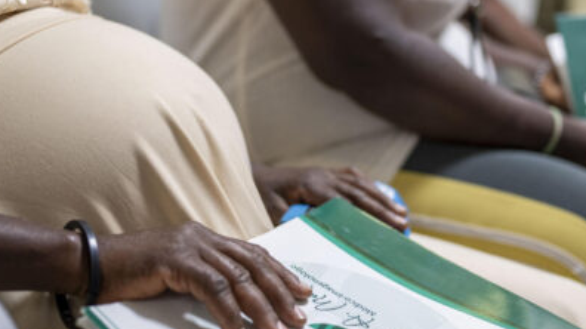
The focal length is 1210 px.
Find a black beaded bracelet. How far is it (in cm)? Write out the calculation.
Position in the image: (91, 273)
Opposite edges: (73, 328), (89, 226)
Span in pixels = √((89 − 73)² + (328 − 226)²) = 103 px
Real span ≈ 7.0 cm
Distance = focal length × real span / span in pixels = 1210 × 7.0 / 103 = 82.2 cm
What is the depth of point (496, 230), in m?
1.166
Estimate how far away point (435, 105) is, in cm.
119.8
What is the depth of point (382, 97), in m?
1.189
